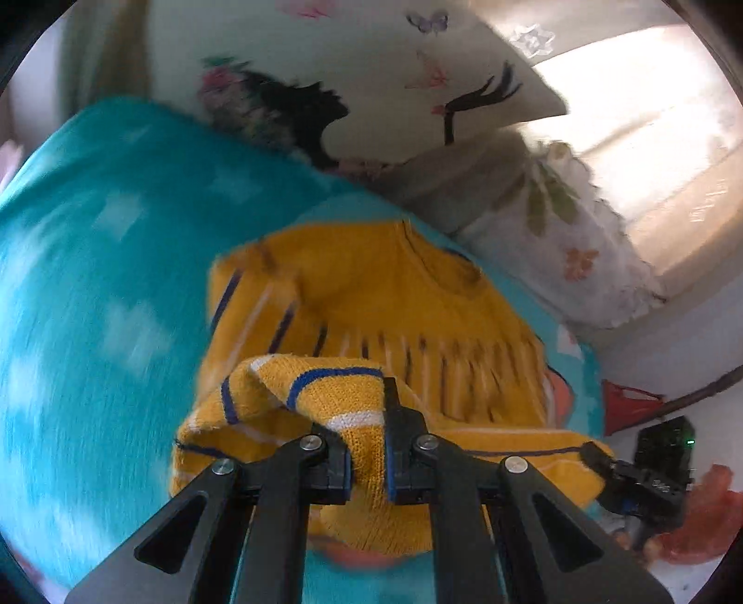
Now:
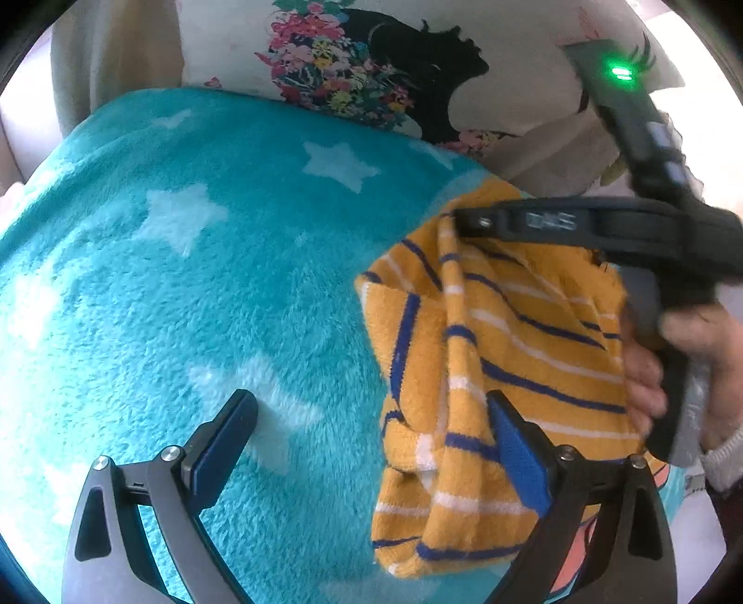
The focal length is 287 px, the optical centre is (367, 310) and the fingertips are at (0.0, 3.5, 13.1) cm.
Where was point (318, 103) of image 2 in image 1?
[235, 132]
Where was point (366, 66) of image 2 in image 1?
[261, 110]
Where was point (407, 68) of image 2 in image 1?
[289, 112]
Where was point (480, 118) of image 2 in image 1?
[355, 150]
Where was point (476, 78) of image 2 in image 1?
[340, 120]
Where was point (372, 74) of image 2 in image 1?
[265, 116]
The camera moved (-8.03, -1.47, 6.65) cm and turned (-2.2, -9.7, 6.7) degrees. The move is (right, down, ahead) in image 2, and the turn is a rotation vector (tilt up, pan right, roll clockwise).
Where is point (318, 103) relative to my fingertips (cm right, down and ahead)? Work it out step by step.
In image 1: (235, 132)
Lens distortion: too large to triangulate
Estimated depth ≈ 18.5 cm
Right of the camera ≈ -4.0 cm
Down from the camera ≈ -16.7 cm
Offset = (right, down, depth) − fingertips = (-4.0, -16.7, 18.5) − (0.0, 3.5, 13.1) = (-4.0, -20.2, 5.4) cm
Would the fingertips close on that exact spot? no
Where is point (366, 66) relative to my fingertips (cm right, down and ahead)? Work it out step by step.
In image 1: (261, 110)
Lens distortion: too large to triangulate
Estimated depth ≈ 13.6 cm
Right of the camera ≈ -0.1 cm
Down from the camera ≈ -15.9 cm
Offset = (right, down, depth) − fingertips = (-0.1, -15.9, 13.6) − (0.0, 3.5, 13.1) = (-0.1, -19.4, 0.5) cm
Would the fingertips close on that exact spot? no
